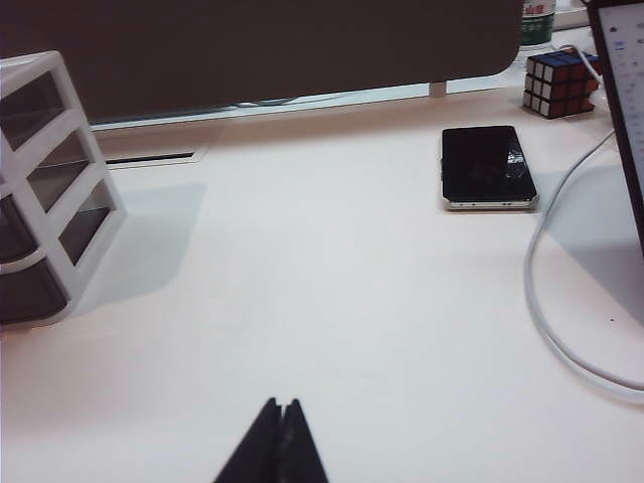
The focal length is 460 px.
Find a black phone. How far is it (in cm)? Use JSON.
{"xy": [487, 166], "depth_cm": 42.7}
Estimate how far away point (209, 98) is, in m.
0.651
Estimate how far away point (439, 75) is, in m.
0.614
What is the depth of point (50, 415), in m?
0.262
